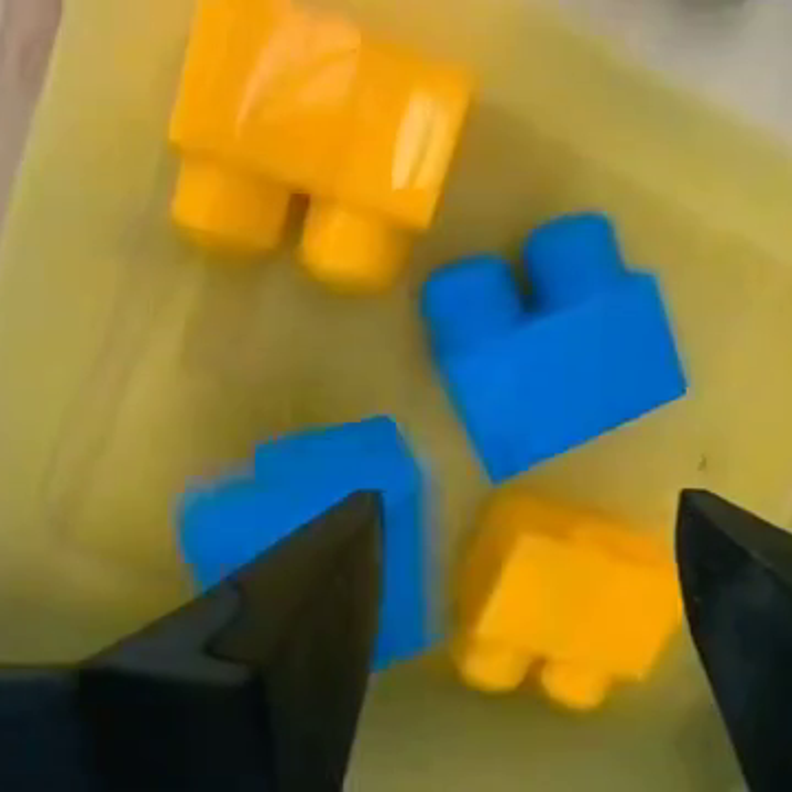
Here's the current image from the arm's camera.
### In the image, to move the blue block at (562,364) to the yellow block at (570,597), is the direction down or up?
down

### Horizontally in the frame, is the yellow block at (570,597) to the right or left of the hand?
right

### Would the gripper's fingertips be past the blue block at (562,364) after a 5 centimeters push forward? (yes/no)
no

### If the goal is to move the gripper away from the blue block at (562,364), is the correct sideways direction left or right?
left

